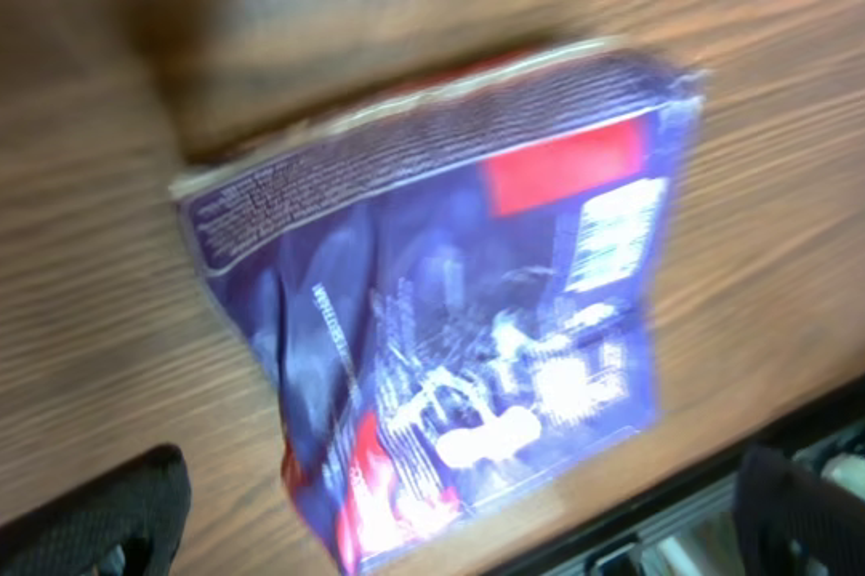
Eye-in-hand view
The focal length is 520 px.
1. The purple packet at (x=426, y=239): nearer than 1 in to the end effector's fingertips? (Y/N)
N
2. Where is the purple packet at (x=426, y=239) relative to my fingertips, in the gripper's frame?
left: 0.2 in, up: 1.2 in, forward: 1.6 in
